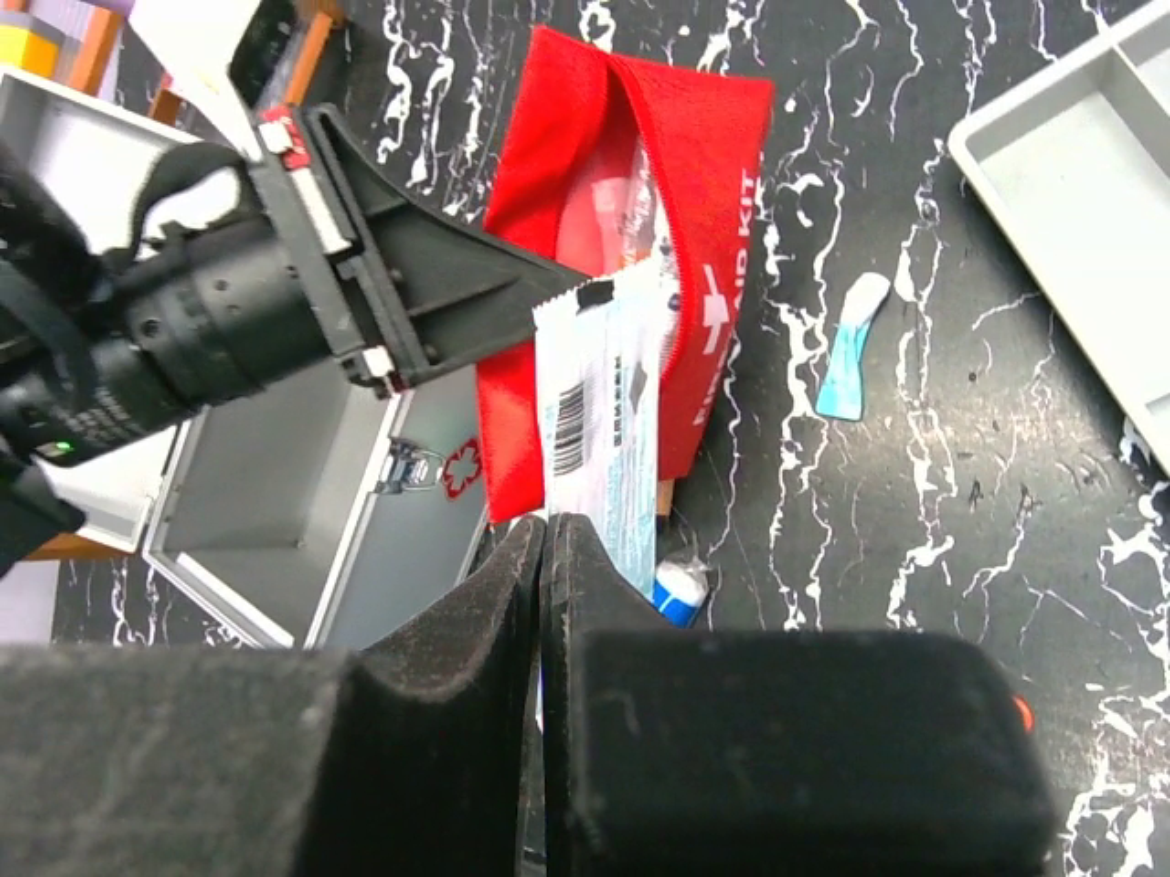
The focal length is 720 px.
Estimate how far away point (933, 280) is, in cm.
35.9
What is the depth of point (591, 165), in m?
0.27
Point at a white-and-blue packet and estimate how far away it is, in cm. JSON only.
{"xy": [609, 393], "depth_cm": 15.2}
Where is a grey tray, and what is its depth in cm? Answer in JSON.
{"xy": [1097, 181], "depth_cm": 32.9}
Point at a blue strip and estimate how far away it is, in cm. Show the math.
Location: (852, 349)
Edge pixels: (836, 420), (869, 273)
Size in pixels = sqrt((869 - 836)**2 + (420 - 273)**2) = 151 px
True size ~ 7.7 cm
Depth = focal length * true size / size in pixels = 720 * 7.7 / 151 = 36.7 cm
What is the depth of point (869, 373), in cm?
36.9
